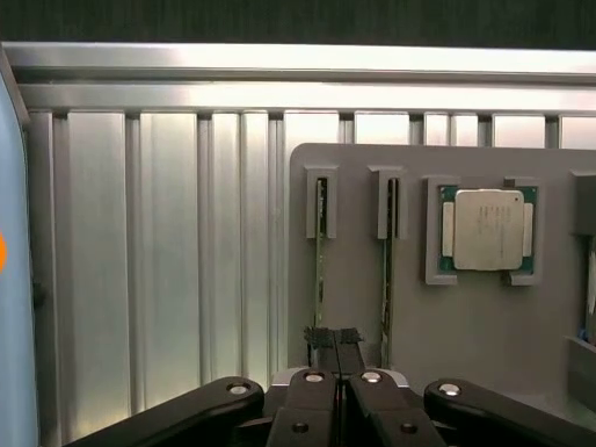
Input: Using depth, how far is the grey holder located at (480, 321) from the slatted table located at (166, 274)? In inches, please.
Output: 7.1 in
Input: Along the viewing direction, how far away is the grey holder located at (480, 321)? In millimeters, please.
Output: 255 mm
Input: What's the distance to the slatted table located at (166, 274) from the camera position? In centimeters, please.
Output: 26.5 cm
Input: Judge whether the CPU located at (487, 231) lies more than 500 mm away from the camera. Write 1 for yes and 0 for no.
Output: 0
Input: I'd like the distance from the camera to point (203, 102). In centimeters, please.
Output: 25.7 cm
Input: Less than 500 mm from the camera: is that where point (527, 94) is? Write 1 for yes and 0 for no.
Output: 1
